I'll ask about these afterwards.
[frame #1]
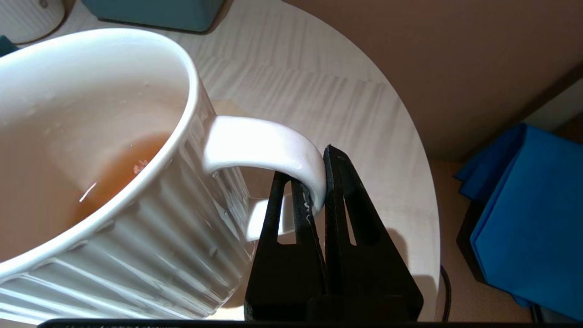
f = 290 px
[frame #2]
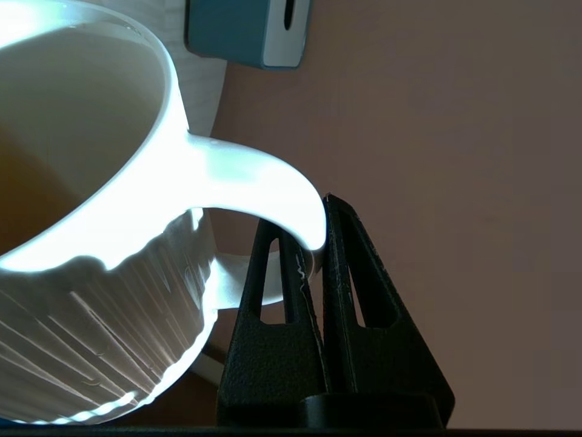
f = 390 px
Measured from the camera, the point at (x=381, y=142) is 45.3 centimeters away.
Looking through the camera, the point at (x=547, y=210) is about 40.8 centimeters away.
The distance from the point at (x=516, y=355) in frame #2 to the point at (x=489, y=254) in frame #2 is 13.7 centimeters.
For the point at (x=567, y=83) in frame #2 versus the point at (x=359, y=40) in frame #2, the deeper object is the point at (x=359, y=40) in frame #2.
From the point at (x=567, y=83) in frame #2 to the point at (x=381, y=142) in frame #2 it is 18.1 centimeters.
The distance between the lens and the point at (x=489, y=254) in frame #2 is 44.6 centimeters.
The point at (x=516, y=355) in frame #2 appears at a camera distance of 47.2 centimeters.
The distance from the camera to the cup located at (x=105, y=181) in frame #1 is 13.8 centimeters.
